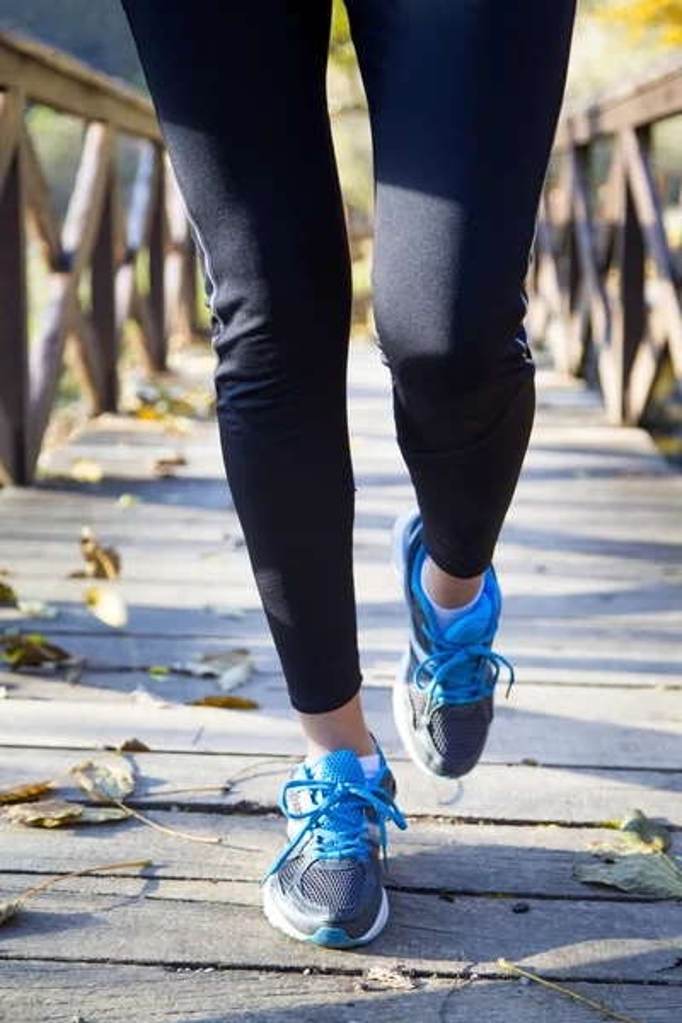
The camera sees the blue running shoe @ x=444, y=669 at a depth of 1.736 m.
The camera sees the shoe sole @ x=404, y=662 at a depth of 1.811 m.
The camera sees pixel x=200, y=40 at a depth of 1.502 m.
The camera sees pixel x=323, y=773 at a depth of 1.656 m.
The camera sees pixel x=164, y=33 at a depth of 1.512 m.
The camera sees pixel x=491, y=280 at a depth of 1.493 m.
